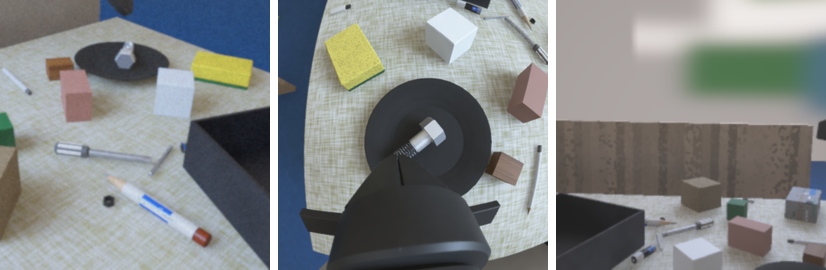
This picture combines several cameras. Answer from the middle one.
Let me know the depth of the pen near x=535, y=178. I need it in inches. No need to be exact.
8 in.
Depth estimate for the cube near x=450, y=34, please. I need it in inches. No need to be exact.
7 in.
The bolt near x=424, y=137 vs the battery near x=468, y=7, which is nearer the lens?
The bolt.
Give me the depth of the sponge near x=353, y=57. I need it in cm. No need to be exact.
21 cm.
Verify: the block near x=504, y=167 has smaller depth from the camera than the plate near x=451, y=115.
Yes.
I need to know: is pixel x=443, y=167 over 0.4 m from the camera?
No.
